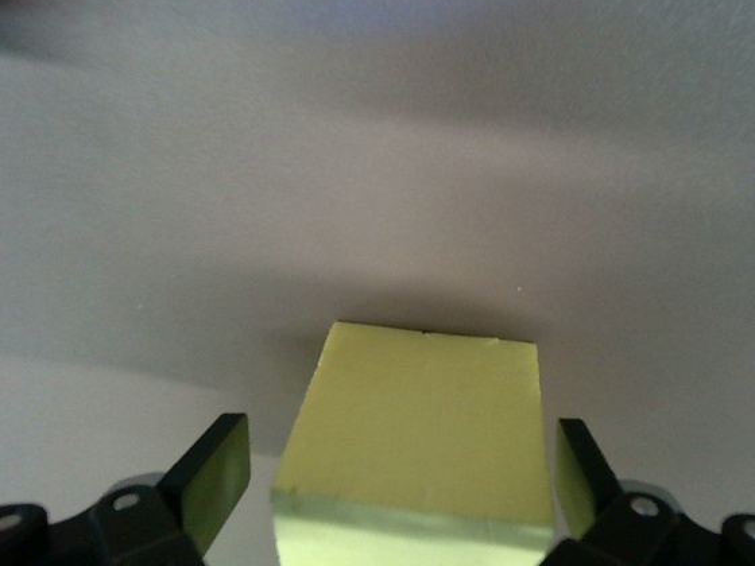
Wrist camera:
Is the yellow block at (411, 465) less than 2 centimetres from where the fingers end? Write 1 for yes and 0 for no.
0

